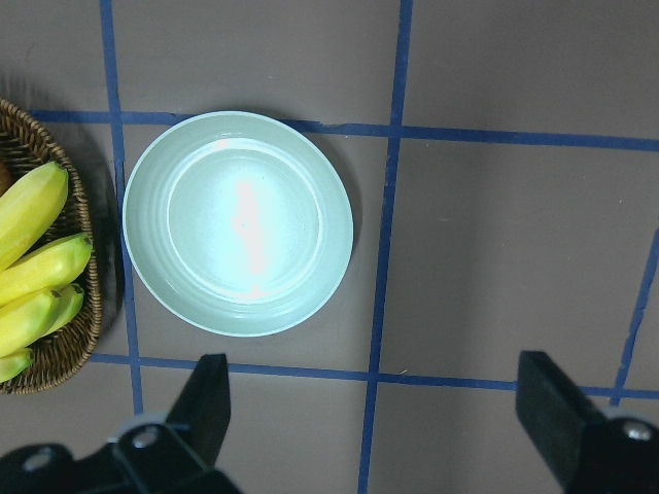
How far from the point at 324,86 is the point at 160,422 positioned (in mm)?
333

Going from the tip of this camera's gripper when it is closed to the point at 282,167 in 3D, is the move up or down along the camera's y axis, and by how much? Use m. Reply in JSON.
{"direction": "up", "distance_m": 0.105}

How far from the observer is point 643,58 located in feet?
1.240

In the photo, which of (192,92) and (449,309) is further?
(449,309)

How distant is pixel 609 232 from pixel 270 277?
0.301 meters

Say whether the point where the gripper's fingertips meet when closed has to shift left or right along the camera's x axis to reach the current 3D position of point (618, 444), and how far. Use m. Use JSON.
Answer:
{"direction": "right", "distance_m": 0.044}

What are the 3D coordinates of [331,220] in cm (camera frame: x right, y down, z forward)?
(-0.5, -2.1, 41.3)

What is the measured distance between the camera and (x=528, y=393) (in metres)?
0.136

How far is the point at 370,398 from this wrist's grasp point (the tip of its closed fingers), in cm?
34.3

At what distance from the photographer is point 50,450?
9.6 cm

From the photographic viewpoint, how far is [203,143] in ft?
1.305

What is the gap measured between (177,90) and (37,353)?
286mm

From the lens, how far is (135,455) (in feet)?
0.307

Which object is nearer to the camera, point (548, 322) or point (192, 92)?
point (192, 92)

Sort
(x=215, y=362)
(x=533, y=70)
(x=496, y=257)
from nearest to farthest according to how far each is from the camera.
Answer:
(x=215, y=362)
(x=533, y=70)
(x=496, y=257)

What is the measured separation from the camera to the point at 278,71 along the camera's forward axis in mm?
392

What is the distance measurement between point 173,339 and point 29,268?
0.469 ft

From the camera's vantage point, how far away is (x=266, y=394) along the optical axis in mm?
485

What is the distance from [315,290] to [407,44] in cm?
21.8

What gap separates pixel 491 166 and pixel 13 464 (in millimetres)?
386

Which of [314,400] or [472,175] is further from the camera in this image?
[314,400]

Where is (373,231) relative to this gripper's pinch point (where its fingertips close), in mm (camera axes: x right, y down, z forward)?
(21, -52, 269)

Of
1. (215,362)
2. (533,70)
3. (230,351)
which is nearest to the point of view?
(215,362)

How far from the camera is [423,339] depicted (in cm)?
45.9

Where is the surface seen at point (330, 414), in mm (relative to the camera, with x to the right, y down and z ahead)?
(-7, 171, 489)

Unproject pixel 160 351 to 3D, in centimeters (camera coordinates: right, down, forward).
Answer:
(-17.4, 10.4, 47.5)

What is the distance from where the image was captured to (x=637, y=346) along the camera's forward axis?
453mm
